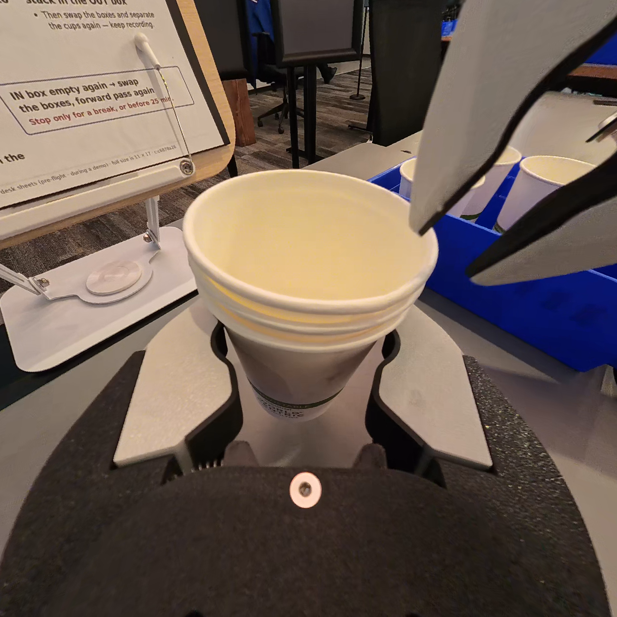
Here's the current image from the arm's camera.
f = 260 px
Q1. Please tell me whether point (177, 281) or point (300, 3) is farther from the camera.
A1. point (300, 3)

Q2. Estimate the distance that separates point (177, 281) and point (589, 581). Report lengths in mm.
A2. 368mm

Q3. What's the distance from my viewpoint to point (420, 66)? Report lengths in mm.
A3. 992mm

Q4. Quick one: depth of point (25, 329)? Report lengths in mm.
A4. 281mm

Q5. Could you estimate how far point (589, 581) is from the camera? Report lengths in mm.
A5. 43mm

Q6. Point (131, 349) is how far from the camera? Report lengths in mm.
A6. 270mm

Q7. Point (497, 427) — depth? Report lengths in mm.
A7. 65mm

